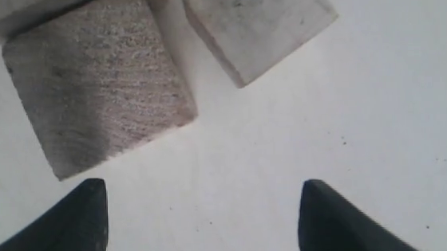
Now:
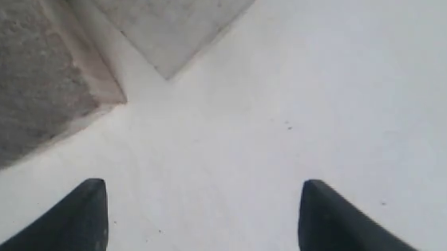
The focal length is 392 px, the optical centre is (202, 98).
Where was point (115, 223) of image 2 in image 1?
[173, 215]
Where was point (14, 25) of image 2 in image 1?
[130, 40]
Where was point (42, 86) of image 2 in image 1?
[147, 96]
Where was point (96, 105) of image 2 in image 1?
[191, 118]
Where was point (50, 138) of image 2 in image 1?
[147, 142]
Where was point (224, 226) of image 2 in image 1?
[273, 233]
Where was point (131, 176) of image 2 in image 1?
[193, 175]
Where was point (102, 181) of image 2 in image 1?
on the gripper
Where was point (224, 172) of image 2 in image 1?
[280, 183]
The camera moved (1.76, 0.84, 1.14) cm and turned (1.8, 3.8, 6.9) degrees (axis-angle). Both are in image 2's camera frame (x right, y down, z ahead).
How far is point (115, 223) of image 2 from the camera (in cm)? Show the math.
In image 1: (173, 215)
Lens distortion: small
Without the rotation = (173, 215) rotated by (-1.8, -3.8, -6.9) degrees = (162, 234)
Shift in x = 162 - 115 = 47 px
Pixels from centre = 162 - 202 = -40 px
Depth = (focal length * move right - pixels from centre * move ahead) / shift = (392 * 1.76 - (-40) * 1.14) / 47 = (689.92 - (-45.6)) / 47 = 735.52 / 47 = 15.6 cm
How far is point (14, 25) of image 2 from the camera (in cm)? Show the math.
In image 1: (130, 40)
Lens distortion: small
Without the rotation = (130, 40) rotated by (-1.8, -3.8, -6.9) degrees = (97, 62)
Shift in x = 97 - 14 = 83 px
Pixels from centre = 97 - 202 = -105 px
Depth = (focal length * move right - pixels from centre * move ahead) / shift = (392 * 1.76 - (-105) * 1.14) / 83 = (689.92 - (-119.7)) / 83 = 809.62 / 83 = 9.8 cm
